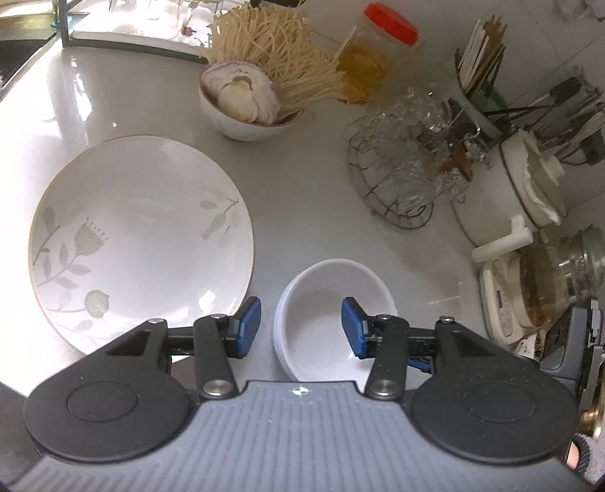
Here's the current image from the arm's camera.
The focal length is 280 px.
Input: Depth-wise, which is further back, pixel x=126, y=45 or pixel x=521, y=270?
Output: pixel x=521, y=270
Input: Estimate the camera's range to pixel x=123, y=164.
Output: 20.1 centimetres
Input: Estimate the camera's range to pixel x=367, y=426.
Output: 4.8 centimetres
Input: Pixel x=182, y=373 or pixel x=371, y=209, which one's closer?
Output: pixel x=182, y=373
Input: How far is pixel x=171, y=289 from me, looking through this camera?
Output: 21.8 centimetres
